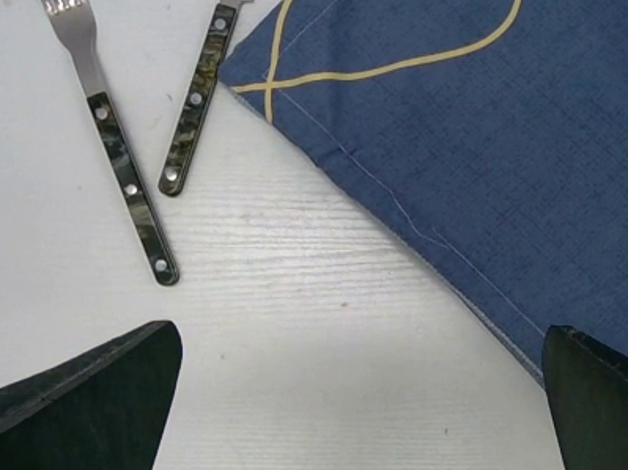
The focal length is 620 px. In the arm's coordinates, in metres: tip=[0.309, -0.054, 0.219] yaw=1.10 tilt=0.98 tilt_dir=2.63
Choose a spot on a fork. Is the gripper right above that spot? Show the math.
Fork: at (99, 113)
Going straight down, the gripper lands at: (353, 331)
Gap right in the picture ≈ -0.144 m
Gap up in the picture ≈ 0.121 m
Picture right, in the arm's axes = (cos(yaw), sin(yaw)) = (cos(1.10), sin(1.10)) = (0.454, 0.891)
Picture up, in the arm's axes = (-sin(yaw), cos(yaw)) = (-0.891, 0.454)
Move = gap right · picture right + gap up · picture up = -0.144 · (0.454, 0.891) + 0.121 · (-0.891, 0.454) = (-0.173, -0.073) m
Target = tip + move = (0.309, -0.054) + (-0.173, -0.073) = (0.136, -0.127) m
Distance to move = √((-0.173)² + (-0.073)²) = 0.188 m
Lined up (within 0.02 m)? 0.188 ≥ 0.02, so no
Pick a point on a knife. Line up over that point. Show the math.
Knife: at (221, 43)
Going straight down, the gripper lands at: (353, 331)
Gap right in the picture ≈ -0.078 m
Gap up in the picture ≈ 0.164 m
Picture right, in the arm's axes = (cos(yaw), sin(yaw)) = (cos(1.10), sin(1.10)) = (0.454, 0.891)
Picture up, in the arm's axes = (-sin(yaw), cos(yaw)) = (-0.891, 0.454)
Move = gap right · picture right + gap up · picture up = -0.078 · (0.454, 0.891) + 0.164 · (-0.891, 0.454) = (-0.182, 0.005) m
Target = tip + move = (0.309, -0.054) + (-0.182, 0.005) = (0.127, -0.049) m
Distance to move = √((-0.182)² + 0.005²) = 0.182 m
Lined up already (within 0.02 m)? 0.182 ≥ 0.02, so no
